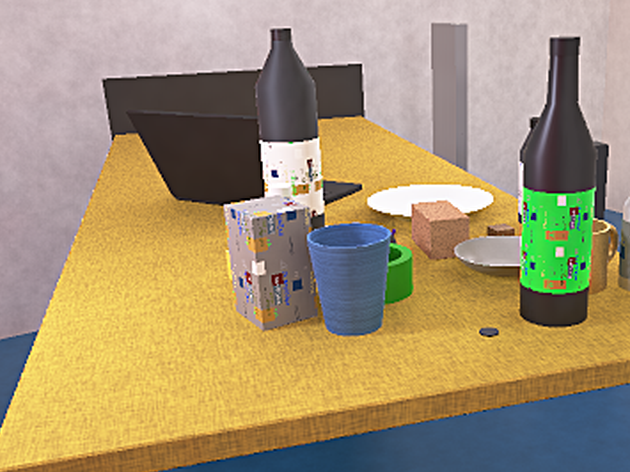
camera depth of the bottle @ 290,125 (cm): 109
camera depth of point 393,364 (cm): 73
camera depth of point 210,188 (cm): 139
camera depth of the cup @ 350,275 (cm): 78
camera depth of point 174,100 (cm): 232
